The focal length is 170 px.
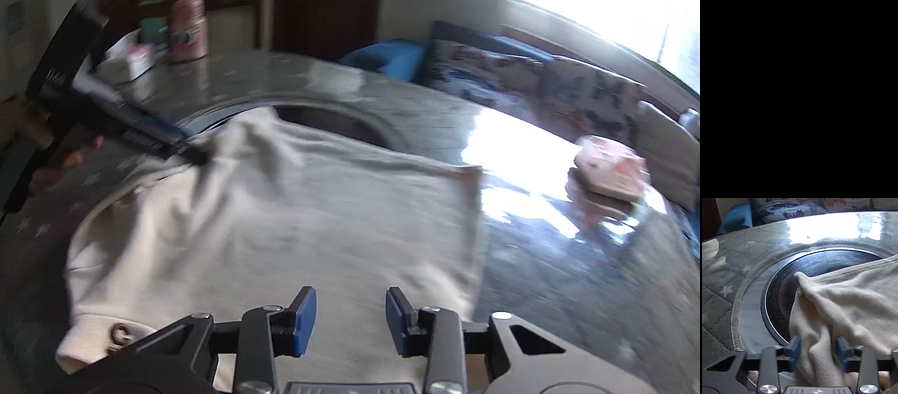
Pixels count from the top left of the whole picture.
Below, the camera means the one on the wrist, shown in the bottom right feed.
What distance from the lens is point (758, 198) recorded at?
144.3cm

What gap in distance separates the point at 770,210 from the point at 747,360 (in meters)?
1.557

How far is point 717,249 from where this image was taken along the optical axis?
1.288 ft

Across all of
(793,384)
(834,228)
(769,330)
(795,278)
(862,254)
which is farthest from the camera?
(834,228)

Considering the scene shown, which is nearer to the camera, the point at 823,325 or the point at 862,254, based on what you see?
the point at 823,325

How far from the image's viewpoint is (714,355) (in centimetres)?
17.7

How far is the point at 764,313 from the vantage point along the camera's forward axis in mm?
220

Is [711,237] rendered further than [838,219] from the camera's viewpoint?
Yes

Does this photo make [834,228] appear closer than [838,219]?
Yes

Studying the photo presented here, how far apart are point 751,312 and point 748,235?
11.10 inches

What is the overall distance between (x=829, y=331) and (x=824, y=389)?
0.104m

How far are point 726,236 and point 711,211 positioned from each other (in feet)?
5.387

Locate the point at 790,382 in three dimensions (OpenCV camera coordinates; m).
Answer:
(-0.010, 0.078, 0.141)

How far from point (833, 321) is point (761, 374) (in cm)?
10.4

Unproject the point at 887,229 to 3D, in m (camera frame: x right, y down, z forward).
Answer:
(0.222, -0.175, 0.381)

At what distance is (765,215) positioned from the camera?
1.400m

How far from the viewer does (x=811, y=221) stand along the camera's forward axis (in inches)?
17.52

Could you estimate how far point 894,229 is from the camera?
380 mm

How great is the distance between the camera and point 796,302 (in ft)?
0.666

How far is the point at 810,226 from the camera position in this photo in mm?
421

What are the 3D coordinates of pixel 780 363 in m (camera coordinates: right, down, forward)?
(-0.012, 0.040, 0.096)

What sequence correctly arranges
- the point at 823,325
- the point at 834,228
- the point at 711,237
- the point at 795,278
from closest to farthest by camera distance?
the point at 823,325 < the point at 795,278 < the point at 834,228 < the point at 711,237

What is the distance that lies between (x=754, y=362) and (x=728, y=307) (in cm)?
16.1
